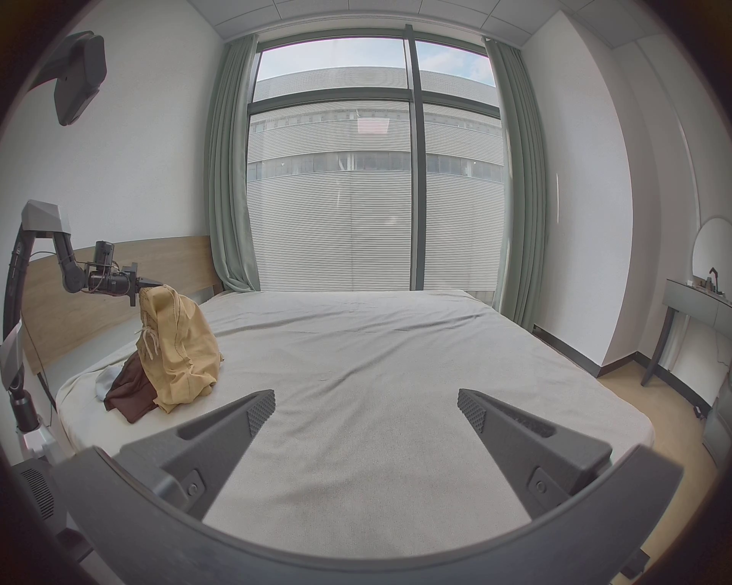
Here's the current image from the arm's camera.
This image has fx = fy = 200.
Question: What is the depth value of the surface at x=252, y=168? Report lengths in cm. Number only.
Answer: 135.0

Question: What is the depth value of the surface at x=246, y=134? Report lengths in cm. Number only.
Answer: 119.1

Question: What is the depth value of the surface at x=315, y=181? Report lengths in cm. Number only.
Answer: 141.6

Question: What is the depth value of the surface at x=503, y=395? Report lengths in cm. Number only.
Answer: 41.8

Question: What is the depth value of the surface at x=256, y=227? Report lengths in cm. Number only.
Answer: 148.2

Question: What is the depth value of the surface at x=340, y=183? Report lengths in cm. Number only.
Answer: 142.7

